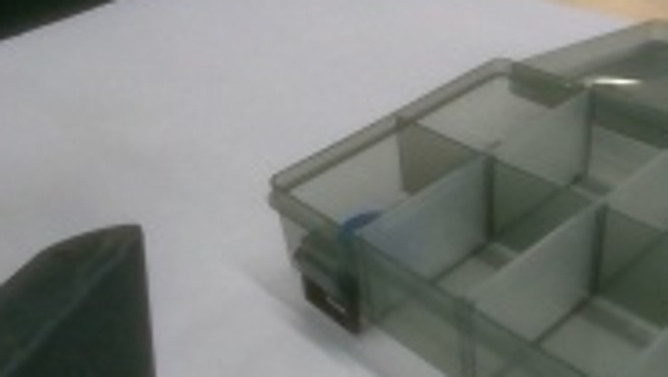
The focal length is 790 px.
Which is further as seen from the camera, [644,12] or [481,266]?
[644,12]

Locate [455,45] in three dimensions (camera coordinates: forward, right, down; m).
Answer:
(0.465, 0.072, -0.084)

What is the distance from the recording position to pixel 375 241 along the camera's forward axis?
260 mm

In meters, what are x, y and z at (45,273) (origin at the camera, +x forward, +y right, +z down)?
(0.074, -0.026, 0.008)

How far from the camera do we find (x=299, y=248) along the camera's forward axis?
0.272 meters

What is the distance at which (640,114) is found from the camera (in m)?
0.300

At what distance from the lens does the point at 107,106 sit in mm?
450

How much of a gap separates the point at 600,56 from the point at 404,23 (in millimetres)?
144

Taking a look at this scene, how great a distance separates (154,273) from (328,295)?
84mm

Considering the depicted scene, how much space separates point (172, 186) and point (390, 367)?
157 millimetres

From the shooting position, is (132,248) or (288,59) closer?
(132,248)

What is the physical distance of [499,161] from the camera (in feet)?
0.919

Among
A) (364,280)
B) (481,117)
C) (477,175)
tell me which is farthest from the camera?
(481,117)

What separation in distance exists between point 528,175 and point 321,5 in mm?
305

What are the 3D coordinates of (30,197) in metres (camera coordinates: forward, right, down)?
(0.379, -0.142, 0.004)

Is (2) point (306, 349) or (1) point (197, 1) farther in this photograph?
(1) point (197, 1)

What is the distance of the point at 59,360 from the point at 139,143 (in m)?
0.357

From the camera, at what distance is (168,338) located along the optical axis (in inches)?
11.25

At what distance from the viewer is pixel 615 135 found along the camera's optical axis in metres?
0.320

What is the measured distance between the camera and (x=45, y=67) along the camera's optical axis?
1.660ft

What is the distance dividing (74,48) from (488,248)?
1.102ft

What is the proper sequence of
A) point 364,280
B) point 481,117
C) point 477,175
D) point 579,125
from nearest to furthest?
point 364,280 → point 477,175 → point 579,125 → point 481,117

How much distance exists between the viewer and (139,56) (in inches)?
19.86
